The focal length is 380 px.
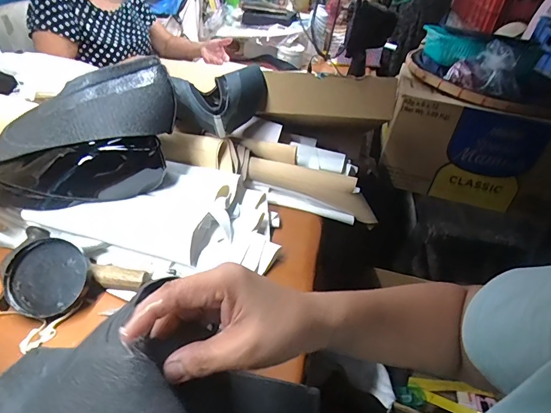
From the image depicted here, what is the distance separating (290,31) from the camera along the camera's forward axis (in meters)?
1.211

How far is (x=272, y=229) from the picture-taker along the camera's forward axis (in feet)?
1.967

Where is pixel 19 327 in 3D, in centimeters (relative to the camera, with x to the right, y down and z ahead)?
(-29.2, 13.8, 42.7)

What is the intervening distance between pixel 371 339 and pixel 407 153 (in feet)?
2.615

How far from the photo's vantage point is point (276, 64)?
130.2 cm

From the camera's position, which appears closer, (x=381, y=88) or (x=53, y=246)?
(x=53, y=246)

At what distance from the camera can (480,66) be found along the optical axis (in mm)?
930

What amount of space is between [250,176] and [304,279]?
200mm

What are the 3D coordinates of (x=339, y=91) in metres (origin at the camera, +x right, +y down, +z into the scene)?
(0.109, -0.195, 0.650)

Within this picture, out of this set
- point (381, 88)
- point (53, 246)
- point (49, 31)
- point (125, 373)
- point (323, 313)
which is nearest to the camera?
point (125, 373)

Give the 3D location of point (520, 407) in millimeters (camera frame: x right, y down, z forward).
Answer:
(173, 142, 275)

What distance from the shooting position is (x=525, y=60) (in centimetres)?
90.7

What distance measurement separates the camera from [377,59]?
134.2cm

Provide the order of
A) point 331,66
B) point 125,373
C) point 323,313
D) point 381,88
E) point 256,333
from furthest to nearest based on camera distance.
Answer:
point 331,66
point 381,88
point 323,313
point 256,333
point 125,373

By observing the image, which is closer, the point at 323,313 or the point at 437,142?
the point at 323,313

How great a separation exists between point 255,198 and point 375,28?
0.637 meters

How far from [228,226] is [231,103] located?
17.7cm

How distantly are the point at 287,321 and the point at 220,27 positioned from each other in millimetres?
1277

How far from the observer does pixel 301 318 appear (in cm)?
27.7

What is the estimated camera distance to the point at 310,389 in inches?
15.44

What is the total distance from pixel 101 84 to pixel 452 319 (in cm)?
48.9

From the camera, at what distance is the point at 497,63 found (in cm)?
92.4

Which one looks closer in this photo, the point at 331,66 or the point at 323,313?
the point at 323,313
